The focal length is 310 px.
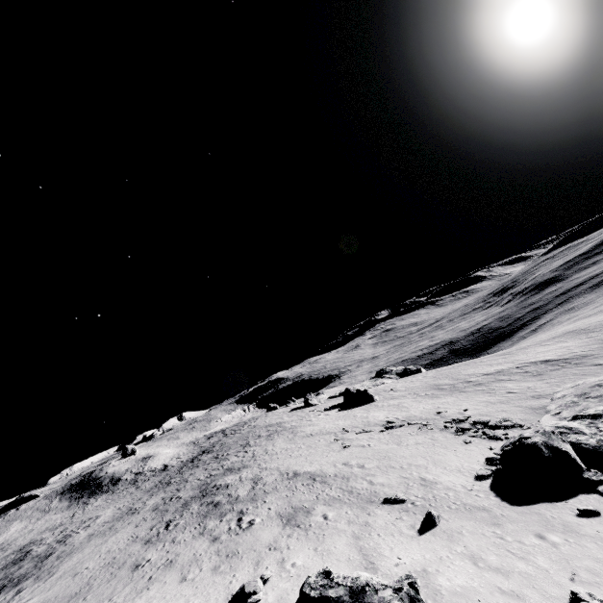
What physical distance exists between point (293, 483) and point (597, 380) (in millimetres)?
26538

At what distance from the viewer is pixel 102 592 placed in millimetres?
14459

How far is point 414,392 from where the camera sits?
149ft

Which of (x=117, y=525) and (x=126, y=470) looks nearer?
(x=117, y=525)

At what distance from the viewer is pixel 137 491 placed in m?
43.0

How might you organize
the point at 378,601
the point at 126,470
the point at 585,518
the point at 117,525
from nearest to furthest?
the point at 378,601, the point at 585,518, the point at 117,525, the point at 126,470

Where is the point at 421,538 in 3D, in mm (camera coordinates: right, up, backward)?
(4426, -8779, -11225)

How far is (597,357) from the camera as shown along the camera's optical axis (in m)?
35.8

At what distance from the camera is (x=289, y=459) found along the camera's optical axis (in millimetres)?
26423

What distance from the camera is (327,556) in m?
11.1

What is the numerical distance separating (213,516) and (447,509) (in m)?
14.1

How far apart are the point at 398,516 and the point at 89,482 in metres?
69.7

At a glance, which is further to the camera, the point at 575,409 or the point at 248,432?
the point at 248,432

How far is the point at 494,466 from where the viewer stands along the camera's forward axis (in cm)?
1739

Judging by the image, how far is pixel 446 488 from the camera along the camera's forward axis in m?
15.3

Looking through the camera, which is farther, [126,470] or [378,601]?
[126,470]

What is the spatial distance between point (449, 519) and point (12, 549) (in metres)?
57.8

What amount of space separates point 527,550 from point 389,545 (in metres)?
4.40

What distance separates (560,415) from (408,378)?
4225 centimetres

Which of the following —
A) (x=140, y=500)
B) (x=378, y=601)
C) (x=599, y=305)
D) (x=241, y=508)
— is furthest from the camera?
(x=599, y=305)

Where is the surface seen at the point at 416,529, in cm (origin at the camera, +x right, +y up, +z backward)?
(449, -894, -1187)

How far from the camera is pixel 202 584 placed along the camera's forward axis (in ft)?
38.5

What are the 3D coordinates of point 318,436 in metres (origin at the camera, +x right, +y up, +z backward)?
(1.82, -14.38, -32.25)
